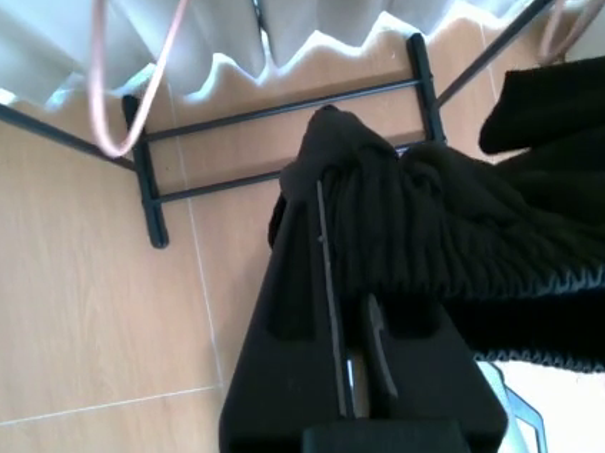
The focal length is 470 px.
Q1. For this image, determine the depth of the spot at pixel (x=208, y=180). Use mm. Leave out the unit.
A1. 1225

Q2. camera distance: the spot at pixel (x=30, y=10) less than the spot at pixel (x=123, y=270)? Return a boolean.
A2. true

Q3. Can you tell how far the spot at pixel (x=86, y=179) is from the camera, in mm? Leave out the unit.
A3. 1223

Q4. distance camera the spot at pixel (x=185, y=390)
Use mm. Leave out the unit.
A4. 1196

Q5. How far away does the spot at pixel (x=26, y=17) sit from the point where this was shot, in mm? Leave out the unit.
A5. 812

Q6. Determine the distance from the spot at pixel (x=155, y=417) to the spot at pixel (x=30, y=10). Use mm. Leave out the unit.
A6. 952

